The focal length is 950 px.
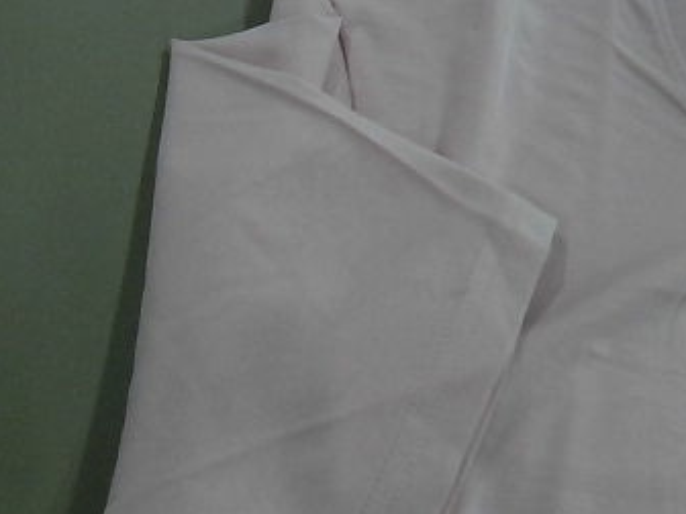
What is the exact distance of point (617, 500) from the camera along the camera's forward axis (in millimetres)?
263

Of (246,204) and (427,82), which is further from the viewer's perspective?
(427,82)

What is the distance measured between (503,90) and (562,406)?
0.327ft

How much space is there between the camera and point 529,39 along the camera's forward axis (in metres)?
0.303

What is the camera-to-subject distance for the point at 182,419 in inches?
9.55

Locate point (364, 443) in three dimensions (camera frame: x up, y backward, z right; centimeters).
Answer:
(-4.9, -25.1, 0.6)

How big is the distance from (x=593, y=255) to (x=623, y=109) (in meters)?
0.054

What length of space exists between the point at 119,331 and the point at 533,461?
11.6cm

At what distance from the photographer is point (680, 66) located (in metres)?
0.314

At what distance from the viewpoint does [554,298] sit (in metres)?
0.277

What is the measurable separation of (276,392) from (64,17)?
0.120m

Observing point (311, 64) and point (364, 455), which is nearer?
point (364, 455)

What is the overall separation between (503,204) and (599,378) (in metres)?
0.058

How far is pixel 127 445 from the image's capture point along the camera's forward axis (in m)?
0.238

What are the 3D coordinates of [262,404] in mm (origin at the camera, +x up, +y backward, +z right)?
(-38, -249, -21)

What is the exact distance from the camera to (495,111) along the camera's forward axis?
29.2 centimetres

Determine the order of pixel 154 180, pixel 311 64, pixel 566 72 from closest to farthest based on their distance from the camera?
pixel 154 180, pixel 311 64, pixel 566 72

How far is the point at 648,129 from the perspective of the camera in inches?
11.93

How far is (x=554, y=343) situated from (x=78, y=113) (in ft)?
0.484

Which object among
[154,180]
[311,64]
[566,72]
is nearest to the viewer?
[154,180]

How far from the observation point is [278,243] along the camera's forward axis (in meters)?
0.262

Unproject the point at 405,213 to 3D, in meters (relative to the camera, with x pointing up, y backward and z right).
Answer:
(0.013, -0.274, 0.018)
